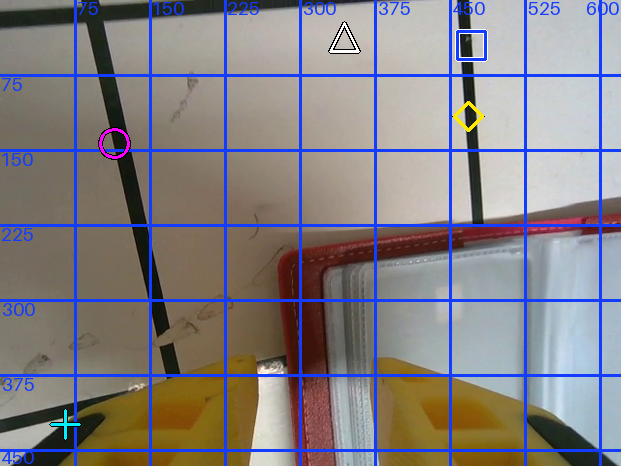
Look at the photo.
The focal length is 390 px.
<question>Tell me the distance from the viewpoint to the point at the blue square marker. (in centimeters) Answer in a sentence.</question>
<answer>The camera is 11.2 centimetres from the point at the blue square marker.</answer>
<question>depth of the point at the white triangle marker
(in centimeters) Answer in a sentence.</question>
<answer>I'd say 10.5 centimetres.</answer>
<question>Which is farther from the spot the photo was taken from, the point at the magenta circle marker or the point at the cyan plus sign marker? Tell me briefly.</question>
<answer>The point at the magenta circle marker.</answer>
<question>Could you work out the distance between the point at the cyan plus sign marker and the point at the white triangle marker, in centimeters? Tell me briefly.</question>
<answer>Estimated: 10.7 centimetres.</answer>
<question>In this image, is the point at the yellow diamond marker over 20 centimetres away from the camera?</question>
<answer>No</answer>
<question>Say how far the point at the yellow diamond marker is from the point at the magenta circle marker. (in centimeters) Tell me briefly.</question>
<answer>10.0 centimetres or so.</answer>
